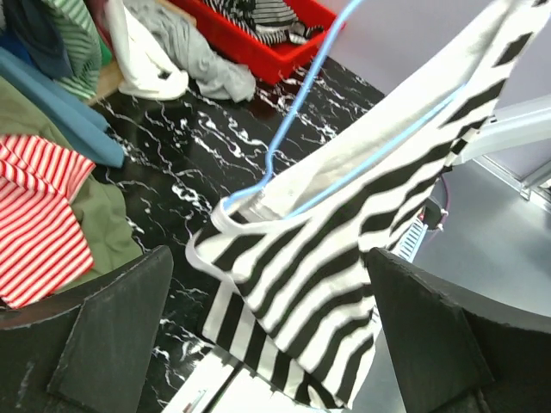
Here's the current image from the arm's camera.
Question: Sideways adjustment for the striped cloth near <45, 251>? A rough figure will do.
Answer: left: 0.25 meters

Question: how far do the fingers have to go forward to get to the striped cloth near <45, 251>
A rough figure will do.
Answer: 0.12 meters

